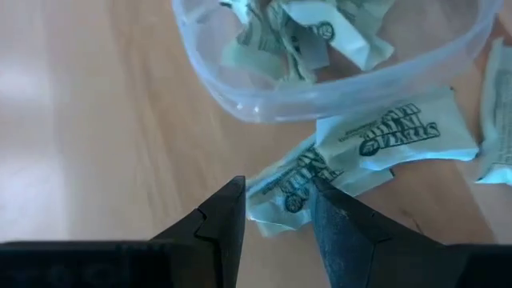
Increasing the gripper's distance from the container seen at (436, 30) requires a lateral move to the left.
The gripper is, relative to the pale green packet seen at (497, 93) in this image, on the left.
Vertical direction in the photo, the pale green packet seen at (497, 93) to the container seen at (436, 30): up.
